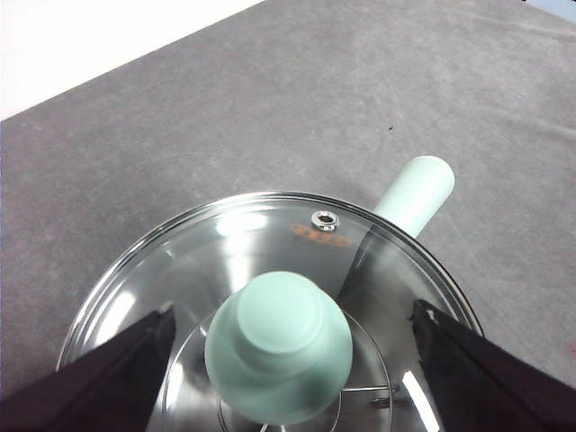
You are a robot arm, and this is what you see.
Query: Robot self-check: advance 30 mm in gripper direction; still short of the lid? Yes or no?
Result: yes
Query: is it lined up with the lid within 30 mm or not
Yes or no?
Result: no
